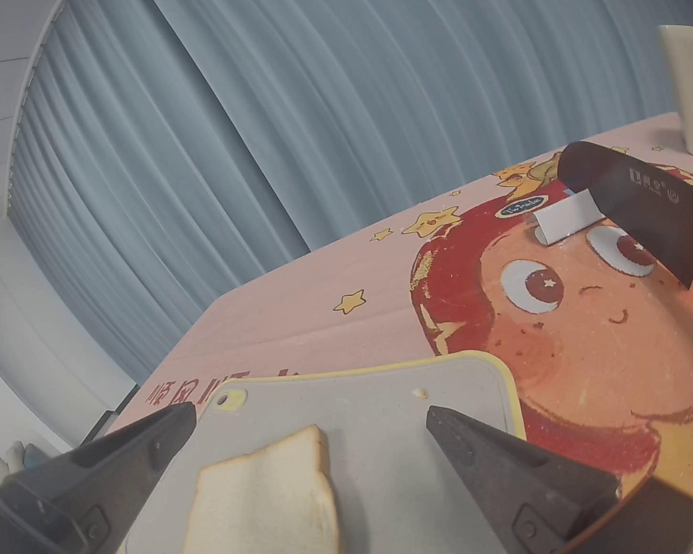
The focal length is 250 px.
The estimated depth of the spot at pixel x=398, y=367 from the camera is 15.3 cm.
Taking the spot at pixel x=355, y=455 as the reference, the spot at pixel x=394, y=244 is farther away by 21.3 cm.
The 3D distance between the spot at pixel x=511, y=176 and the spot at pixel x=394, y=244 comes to 21.5 cm.
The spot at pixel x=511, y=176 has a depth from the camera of 32.5 cm.
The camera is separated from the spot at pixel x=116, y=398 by 199.3 cm.
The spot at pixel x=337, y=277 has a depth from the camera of 32.3 cm.
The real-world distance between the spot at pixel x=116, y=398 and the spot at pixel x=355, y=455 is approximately 360.9 cm.
